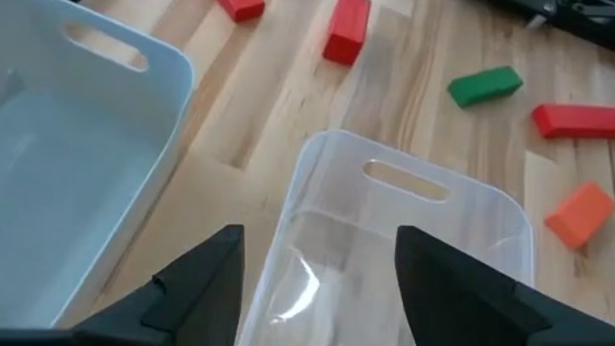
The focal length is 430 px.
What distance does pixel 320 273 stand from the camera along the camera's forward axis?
0.289 metres

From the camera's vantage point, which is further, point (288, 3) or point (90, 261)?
point (288, 3)

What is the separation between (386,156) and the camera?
0.262 meters

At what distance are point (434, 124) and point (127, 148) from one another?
0.252m

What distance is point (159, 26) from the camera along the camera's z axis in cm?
35.7

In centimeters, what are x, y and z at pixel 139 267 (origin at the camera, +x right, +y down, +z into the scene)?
(-10.3, 5.8, 26.0)

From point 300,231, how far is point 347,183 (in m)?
0.053

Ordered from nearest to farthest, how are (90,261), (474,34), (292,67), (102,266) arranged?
(102,266) → (90,261) → (292,67) → (474,34)

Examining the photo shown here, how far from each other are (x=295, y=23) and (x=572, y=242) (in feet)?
0.979

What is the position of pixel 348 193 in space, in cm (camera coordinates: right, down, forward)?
(3.0, 1.5, 32.2)

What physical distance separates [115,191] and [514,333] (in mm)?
263

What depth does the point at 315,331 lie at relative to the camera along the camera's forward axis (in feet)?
0.885

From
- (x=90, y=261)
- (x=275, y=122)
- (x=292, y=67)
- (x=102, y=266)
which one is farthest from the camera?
(x=292, y=67)

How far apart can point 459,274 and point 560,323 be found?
0.061 ft

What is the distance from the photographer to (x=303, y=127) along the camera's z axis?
0.344m

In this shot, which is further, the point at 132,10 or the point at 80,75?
the point at 132,10

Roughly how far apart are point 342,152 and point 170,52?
11.7 cm

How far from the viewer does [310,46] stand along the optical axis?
39.0 centimetres

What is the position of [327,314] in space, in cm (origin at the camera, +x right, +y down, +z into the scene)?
(1.3, 9.0, 27.7)

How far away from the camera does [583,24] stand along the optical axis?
0.495 meters

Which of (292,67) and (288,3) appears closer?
(292,67)

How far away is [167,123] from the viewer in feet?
0.946

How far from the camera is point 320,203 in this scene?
0.313 m
